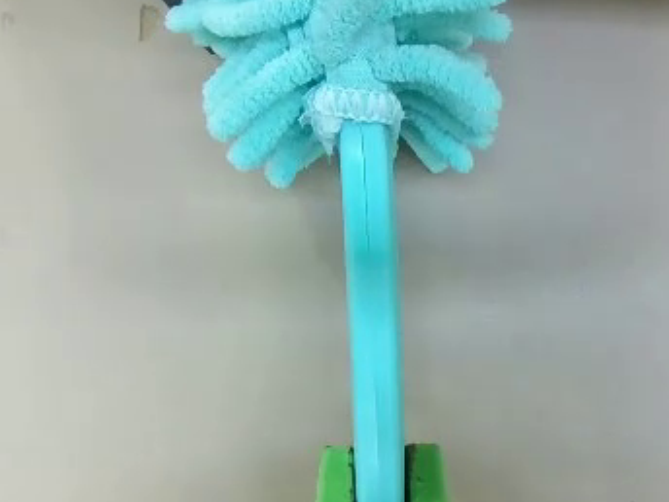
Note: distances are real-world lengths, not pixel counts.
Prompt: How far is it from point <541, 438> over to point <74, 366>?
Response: 0.150 m.

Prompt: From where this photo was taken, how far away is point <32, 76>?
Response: 0.224 m.

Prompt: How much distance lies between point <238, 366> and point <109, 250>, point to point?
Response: 0.056 m.

